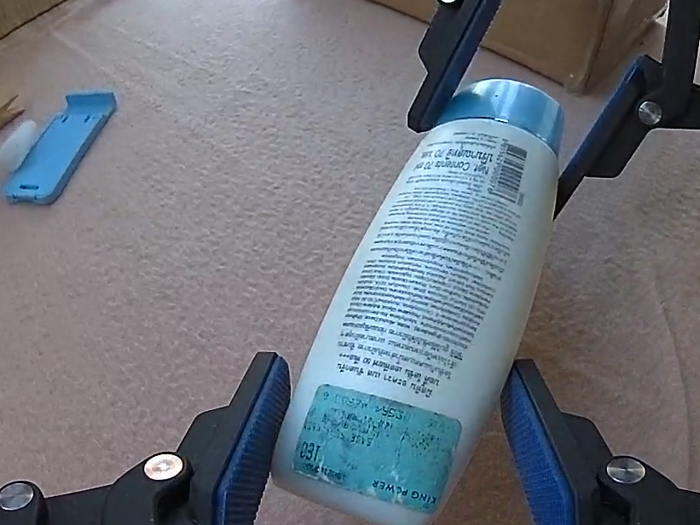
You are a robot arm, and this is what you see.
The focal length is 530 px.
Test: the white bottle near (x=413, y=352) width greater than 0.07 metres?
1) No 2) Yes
1
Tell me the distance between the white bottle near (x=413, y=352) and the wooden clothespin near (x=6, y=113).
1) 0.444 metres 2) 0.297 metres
2
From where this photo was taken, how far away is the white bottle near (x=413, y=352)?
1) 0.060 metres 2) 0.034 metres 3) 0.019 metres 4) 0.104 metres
4
